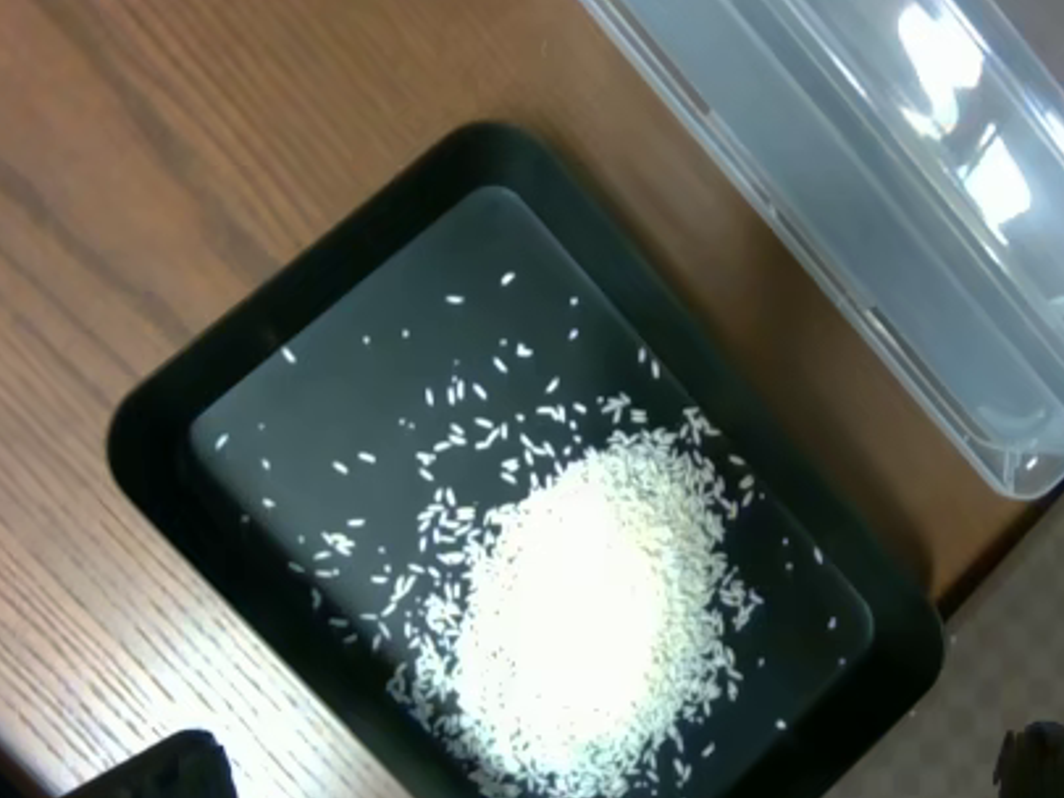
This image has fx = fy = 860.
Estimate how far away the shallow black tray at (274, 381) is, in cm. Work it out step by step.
True size: about 20.0 cm
Opposite edges: (346, 721), (721, 364)
Size in the image = sqrt((721 - 346)^2 + (721 - 364)^2) = 518 px
Depth = focal length * true size / size in the image = 860 * 20.0 / 518 = 33.2 cm
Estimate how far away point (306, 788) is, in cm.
32.5
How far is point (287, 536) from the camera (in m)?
0.32
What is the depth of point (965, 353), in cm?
33.4
